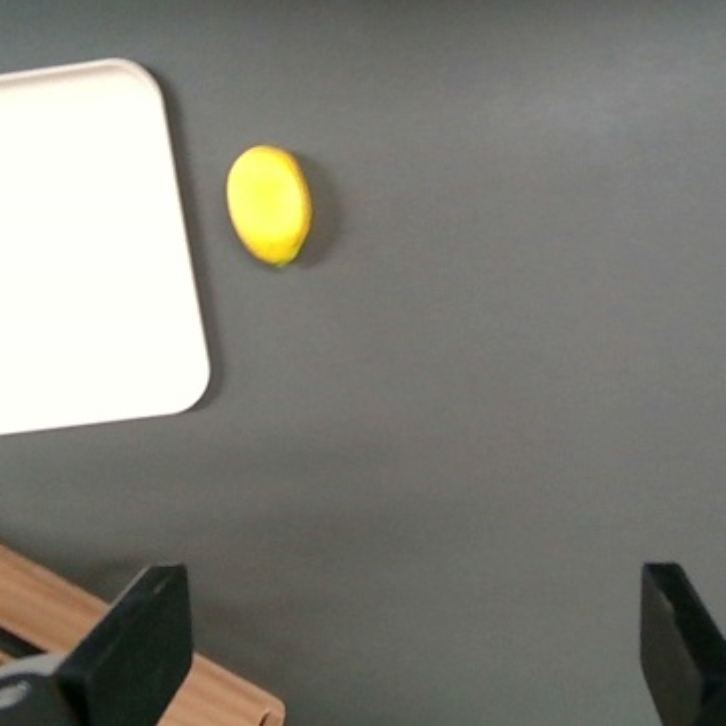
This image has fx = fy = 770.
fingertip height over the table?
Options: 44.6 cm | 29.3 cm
44.6 cm
